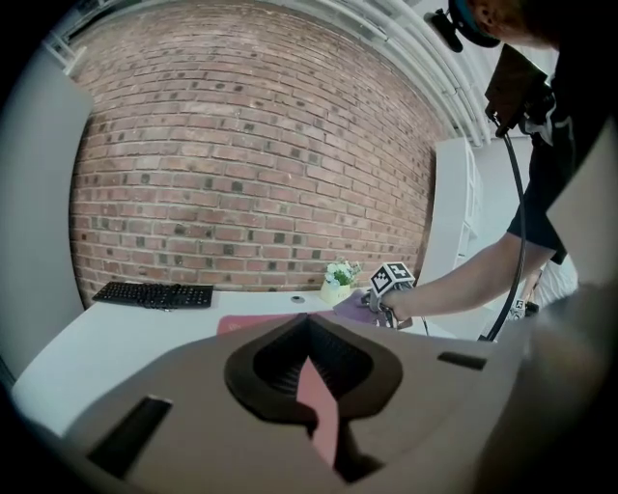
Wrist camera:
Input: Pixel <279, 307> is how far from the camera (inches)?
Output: 19.4 inches
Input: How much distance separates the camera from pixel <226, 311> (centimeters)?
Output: 40.6 centimeters
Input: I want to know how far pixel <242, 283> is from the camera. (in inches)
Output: 21.9 inches
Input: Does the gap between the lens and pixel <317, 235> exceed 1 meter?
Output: No
